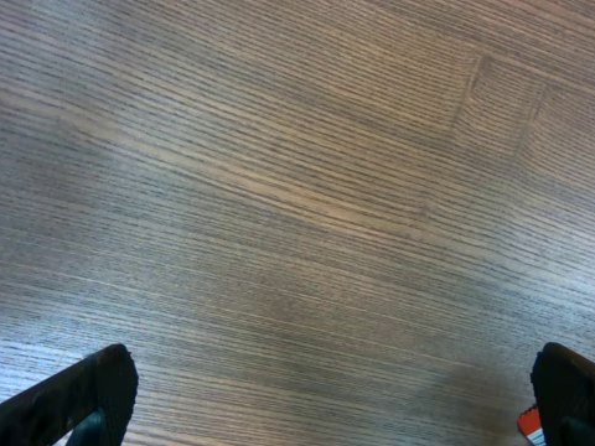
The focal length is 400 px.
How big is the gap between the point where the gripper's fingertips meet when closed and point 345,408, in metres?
0.125

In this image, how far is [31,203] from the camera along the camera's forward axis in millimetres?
182

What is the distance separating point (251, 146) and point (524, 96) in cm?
13.5

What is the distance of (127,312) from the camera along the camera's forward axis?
19.0 centimetres

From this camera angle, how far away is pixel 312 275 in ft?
0.632

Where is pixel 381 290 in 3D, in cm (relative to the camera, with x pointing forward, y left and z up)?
(19.5, -4.1, -3.3)

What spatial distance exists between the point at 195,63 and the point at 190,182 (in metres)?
0.051

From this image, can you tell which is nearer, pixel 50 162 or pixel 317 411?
pixel 50 162

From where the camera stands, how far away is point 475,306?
0.199 m

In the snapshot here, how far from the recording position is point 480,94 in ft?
0.610

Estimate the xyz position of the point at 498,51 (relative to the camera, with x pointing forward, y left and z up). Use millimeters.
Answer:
(184, -97, 83)

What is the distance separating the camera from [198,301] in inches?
7.54

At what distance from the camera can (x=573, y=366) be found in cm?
7.5

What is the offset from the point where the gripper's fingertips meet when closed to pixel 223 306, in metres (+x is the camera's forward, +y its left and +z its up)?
(0.098, 0.043, -0.005)

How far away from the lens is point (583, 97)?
188 millimetres

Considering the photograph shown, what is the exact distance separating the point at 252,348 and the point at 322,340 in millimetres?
34

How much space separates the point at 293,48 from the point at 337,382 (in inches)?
6.30

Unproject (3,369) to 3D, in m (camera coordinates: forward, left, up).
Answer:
(0.190, 0.130, -0.065)

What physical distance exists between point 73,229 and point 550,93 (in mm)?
233

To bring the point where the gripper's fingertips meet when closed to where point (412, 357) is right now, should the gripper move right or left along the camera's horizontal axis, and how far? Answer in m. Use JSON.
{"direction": "right", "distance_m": 0.050}

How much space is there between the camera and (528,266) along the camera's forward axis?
0.198 m

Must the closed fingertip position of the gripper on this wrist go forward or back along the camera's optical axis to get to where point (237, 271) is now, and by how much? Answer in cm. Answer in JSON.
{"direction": "forward", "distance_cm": 9.6}

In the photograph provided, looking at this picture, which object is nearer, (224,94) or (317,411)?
(224,94)

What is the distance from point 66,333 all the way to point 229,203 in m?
0.093
